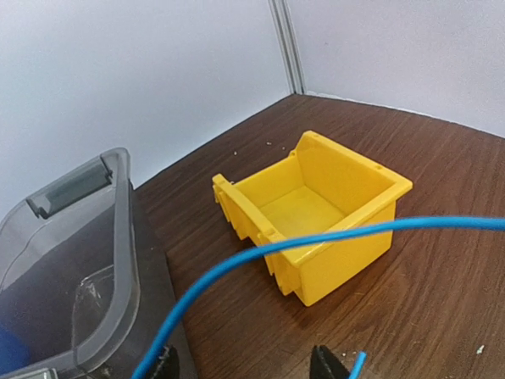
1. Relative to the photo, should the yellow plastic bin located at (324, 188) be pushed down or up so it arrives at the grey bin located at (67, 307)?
down
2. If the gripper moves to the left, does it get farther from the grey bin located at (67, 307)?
nope
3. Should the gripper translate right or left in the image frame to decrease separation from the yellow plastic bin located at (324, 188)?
right
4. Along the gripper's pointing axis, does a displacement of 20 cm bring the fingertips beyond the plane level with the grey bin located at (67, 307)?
yep
